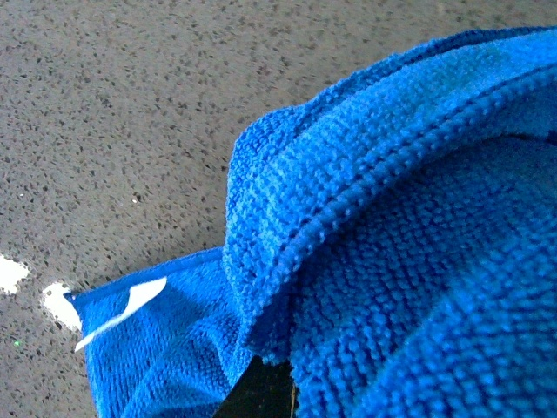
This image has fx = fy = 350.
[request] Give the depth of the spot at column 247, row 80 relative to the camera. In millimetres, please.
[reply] 154 mm.
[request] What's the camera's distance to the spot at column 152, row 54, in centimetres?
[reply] 16.1 cm.
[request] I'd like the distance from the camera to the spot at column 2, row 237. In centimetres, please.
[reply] 17.4 cm.
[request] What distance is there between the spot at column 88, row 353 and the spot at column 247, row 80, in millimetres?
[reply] 146 mm.
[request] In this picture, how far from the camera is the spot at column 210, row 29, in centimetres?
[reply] 15.7 cm.
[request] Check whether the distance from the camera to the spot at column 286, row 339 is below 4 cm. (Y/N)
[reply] N.
